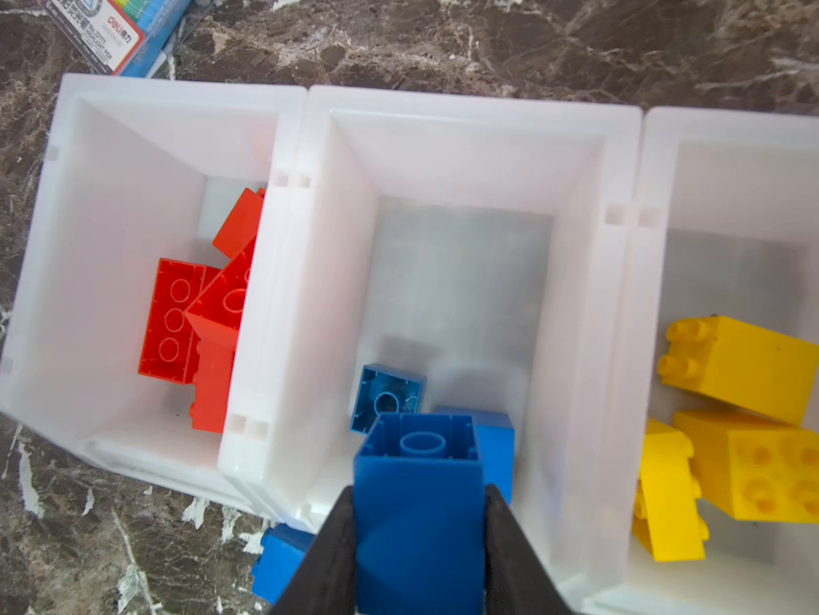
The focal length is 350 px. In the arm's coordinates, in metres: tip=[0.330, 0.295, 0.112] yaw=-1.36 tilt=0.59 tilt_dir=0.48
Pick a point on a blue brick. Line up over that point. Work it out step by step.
Blue brick: pixel (418, 521)
Spot straight below the gripper: (414, 504)
Error right in the picture: about 0.004 m
Error up in the picture: about 0.003 m
Picture right, in the arm's axes = (cos(yaw), sin(yaw)) = (cos(-1.36), sin(-1.36)) = (0.209, -0.978)
Picture up, in the arm's axes = (-sin(yaw), cos(yaw)) = (0.978, 0.209)
Move = error right * picture right + error up * picture up = 0.004 * (0.209, -0.978) + 0.003 * (0.978, 0.209) = (0.004, -0.003) m
Goal = tip + move = (0.330, 0.295) + (0.004, -0.003) = (0.334, 0.292) m
Distance to move = sqrt(0.004^2 + (-0.003)^2) = 0.005 m
Lined up before moving (within 0.02 m)? 0.005 < 0.02, so yes
